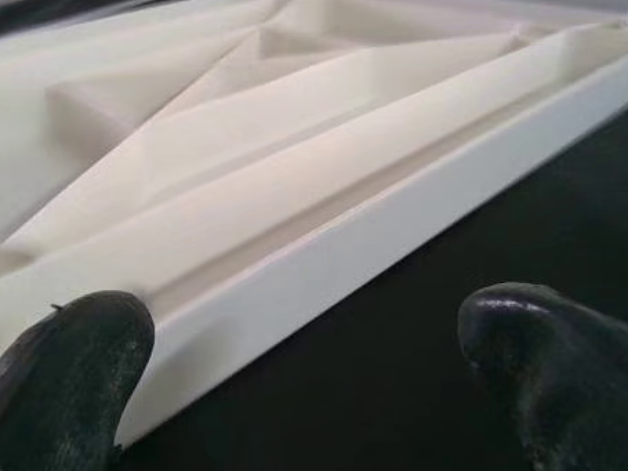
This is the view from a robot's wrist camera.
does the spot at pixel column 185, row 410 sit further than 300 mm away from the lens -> No.
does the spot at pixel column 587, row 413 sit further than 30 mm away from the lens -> Yes.
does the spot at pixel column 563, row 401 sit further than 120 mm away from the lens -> No.
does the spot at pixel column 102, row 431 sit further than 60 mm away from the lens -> Yes.
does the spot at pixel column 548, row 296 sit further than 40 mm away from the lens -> Yes.
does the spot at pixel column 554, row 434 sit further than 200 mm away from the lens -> No.
